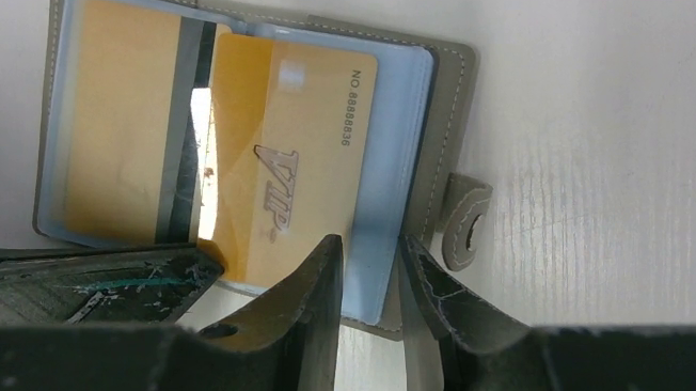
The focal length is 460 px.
<question>Rejecting the object shown higher in the frame, which of the wallet or the gold card at <291, 88> would be chosen?</question>
<answer>The wallet.</answer>
<question>So that the arms' paths don't cross, which object should the left-hand arm in the image handle, the gold card at <291, 88> or the wallet?</question>
<answer>The gold card.</answer>
<question>If the wallet and the gold card at <291, 88> swapped places, which one would move rightward in the picture, the wallet or the gold card at <291, 88>?</question>
<answer>The gold card.</answer>
